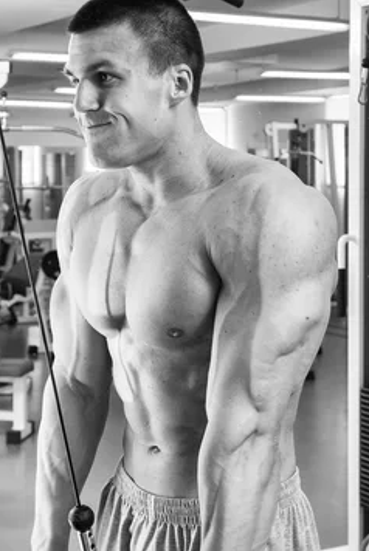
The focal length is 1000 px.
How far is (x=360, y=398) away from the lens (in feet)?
8.69

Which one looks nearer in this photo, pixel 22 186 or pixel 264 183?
pixel 264 183

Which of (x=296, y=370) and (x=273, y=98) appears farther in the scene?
(x=273, y=98)

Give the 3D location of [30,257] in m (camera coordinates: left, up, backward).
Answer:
(0.32, 0.04, -2.06)

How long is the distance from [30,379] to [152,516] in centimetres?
47

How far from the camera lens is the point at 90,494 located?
183 centimetres

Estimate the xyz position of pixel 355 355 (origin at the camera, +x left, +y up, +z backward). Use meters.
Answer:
(-0.45, -0.21, -2.63)

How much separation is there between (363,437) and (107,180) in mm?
1199

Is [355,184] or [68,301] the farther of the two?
[355,184]

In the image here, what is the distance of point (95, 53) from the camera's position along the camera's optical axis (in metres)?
1.64

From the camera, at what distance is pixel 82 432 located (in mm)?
1828

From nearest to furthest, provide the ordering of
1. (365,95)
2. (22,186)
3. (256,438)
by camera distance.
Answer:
1. (256,438)
2. (22,186)
3. (365,95)

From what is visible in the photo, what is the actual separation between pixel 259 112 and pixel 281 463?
0.89 m

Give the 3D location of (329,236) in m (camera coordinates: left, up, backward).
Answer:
(-0.24, 0.07, -1.68)

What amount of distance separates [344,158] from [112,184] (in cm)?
89

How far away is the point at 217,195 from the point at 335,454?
1.16 metres

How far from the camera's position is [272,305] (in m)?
1.54

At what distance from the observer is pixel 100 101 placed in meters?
1.63

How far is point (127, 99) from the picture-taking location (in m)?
1.62

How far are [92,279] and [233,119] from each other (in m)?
0.64

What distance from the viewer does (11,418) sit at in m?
2.08

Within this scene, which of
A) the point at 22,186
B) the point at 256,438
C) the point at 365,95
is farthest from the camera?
the point at 365,95

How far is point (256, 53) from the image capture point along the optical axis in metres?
2.28
